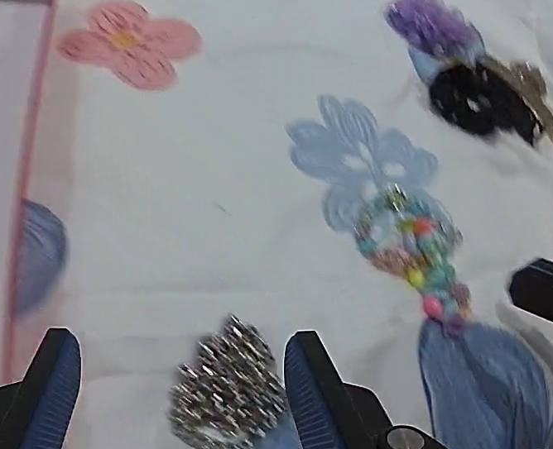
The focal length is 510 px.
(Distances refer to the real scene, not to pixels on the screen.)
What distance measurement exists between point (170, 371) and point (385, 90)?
253 millimetres

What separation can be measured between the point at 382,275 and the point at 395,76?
0.18 meters

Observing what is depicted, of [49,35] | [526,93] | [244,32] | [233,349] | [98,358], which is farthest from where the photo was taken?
[526,93]

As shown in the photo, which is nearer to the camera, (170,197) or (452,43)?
(170,197)

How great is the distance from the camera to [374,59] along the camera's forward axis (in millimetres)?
365

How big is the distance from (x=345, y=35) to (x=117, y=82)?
0.19m

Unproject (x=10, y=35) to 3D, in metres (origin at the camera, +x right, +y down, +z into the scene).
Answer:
(-0.150, -0.110, 0.251)

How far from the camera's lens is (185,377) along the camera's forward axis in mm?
181

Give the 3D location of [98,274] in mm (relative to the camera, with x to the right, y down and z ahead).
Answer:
(-69, 20, 191)

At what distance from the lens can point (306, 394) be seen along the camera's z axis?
4.05 inches

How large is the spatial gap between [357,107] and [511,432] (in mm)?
214

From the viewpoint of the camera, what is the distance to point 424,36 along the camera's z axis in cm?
41.5

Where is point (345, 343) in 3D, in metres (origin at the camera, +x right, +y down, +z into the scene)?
(0.031, 0.051, 0.217)

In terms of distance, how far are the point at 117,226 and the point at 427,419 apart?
15.8cm

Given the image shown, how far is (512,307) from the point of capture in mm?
271

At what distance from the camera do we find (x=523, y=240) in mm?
319

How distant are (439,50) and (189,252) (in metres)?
0.33

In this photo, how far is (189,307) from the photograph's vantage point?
199 mm

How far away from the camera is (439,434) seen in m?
0.20

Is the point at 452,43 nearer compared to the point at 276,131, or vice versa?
the point at 276,131

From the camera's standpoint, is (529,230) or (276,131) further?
(529,230)

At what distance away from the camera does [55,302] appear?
17.7 centimetres

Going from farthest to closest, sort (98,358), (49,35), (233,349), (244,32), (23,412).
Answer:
1. (244,32)
2. (49,35)
3. (233,349)
4. (98,358)
5. (23,412)
